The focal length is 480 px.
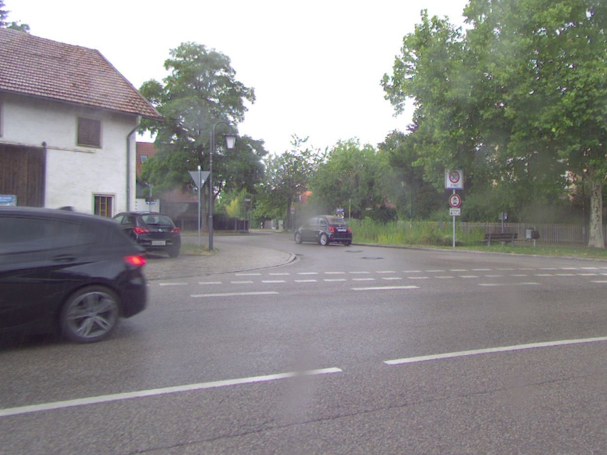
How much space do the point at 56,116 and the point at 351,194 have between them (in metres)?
42.9

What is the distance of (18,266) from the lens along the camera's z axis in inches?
188

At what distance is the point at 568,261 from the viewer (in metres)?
14.5

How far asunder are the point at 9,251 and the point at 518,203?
92.8 ft

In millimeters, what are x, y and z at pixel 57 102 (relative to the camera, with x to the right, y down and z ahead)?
(-8983, -4375, 17410)

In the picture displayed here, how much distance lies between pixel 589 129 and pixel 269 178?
110 ft

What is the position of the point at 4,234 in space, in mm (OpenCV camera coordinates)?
(-3196, 70, 5156)

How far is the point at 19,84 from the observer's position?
15938 mm

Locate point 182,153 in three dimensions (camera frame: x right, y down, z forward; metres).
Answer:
(-9.11, -5.37, 36.10)

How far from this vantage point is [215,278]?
32.3 feet

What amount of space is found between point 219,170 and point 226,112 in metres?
8.65

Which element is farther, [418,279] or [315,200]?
[315,200]

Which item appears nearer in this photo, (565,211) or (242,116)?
(565,211)

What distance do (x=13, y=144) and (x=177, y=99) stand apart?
1923cm

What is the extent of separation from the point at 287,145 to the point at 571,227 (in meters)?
26.4

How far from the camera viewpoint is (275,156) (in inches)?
1781

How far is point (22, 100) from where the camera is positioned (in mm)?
16562

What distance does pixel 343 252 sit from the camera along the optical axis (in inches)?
660

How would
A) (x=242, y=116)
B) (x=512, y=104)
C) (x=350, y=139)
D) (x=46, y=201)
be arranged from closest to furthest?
(x=46, y=201) → (x=512, y=104) → (x=242, y=116) → (x=350, y=139)

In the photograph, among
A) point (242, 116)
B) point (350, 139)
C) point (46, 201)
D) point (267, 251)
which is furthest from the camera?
point (350, 139)

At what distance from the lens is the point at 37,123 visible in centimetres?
1693

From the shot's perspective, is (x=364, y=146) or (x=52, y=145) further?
(x=364, y=146)

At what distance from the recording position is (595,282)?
1023cm
